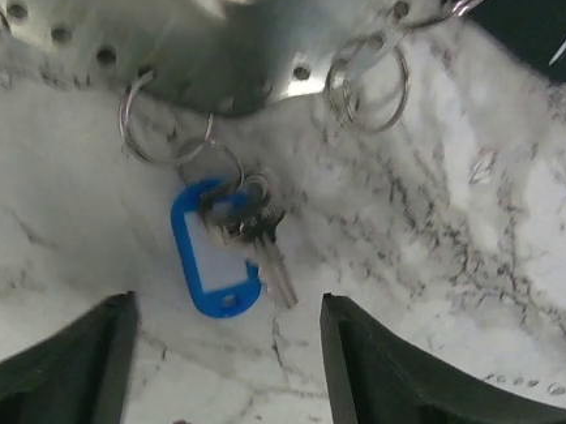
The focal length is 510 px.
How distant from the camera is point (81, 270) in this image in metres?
0.147

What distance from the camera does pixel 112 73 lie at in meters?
0.120

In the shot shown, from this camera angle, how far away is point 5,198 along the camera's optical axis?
131 mm

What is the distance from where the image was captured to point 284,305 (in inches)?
6.61

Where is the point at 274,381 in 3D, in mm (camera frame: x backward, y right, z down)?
(-186, -3, 63)

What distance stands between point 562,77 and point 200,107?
0.310 ft

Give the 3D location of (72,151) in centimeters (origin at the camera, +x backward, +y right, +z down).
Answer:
(-12.8, -5.4, -1.5)

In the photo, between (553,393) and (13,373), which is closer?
(13,373)

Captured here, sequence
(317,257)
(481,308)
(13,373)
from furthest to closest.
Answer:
1. (481,308)
2. (317,257)
3. (13,373)

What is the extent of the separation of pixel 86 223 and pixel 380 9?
0.307 ft

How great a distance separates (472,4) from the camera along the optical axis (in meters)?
0.127

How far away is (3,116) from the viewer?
12.0cm

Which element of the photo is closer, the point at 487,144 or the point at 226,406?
the point at 487,144

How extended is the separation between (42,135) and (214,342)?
8.7 cm

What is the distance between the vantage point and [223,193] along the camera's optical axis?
13.9cm

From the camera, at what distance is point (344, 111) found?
0.136 metres

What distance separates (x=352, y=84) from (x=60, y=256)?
0.094m

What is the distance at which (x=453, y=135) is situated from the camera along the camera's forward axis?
0.477 feet

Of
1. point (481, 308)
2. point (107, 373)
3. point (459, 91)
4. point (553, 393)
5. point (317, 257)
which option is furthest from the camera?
point (553, 393)

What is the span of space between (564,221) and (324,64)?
9.9cm

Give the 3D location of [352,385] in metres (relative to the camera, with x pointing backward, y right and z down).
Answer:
(-0.105, 0.014, 0.036)

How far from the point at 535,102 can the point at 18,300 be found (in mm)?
159
